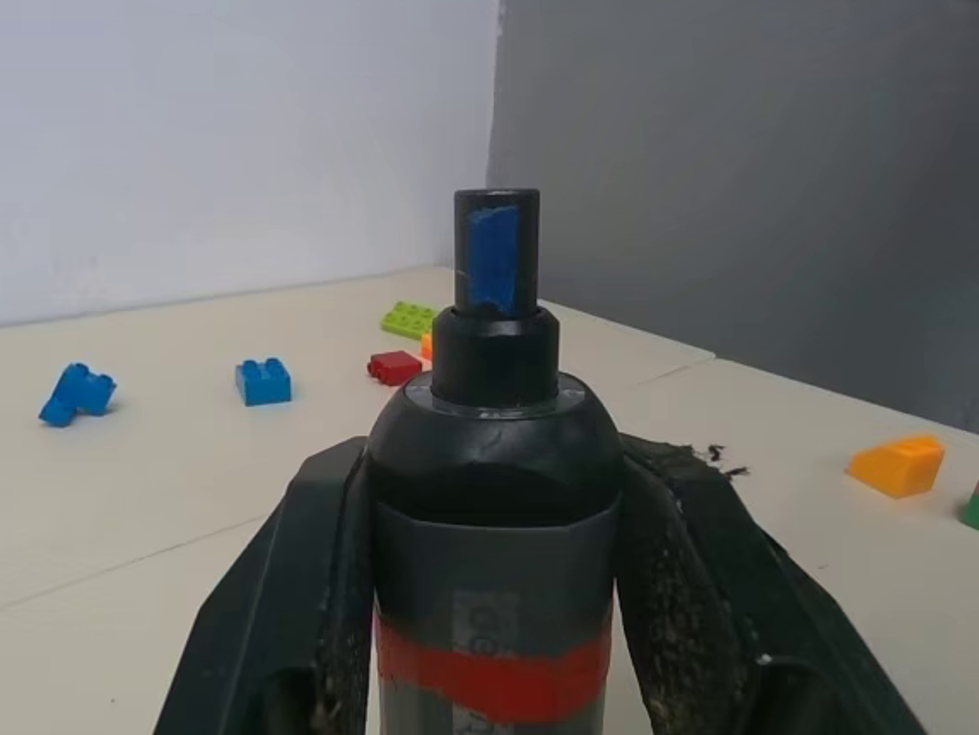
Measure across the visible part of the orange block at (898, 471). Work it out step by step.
Real size ≈ 3.2 cm
Edge pixels: (892, 444), (905, 497)
Size in pixels = √((905 − 892)² + (497 − 444)²) = 55 px
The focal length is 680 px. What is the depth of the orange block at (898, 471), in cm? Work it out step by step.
Depth = focal length × real size / size in pixels = 680 × 3.2 / 55 = 39.6 cm
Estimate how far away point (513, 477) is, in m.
0.077
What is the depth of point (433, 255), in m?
0.882
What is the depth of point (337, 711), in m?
0.063
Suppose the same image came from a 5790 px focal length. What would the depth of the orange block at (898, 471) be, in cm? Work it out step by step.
Depth = focal length × real size / size in pixels = 5790 × 3.2 / 55 = 336.9 cm
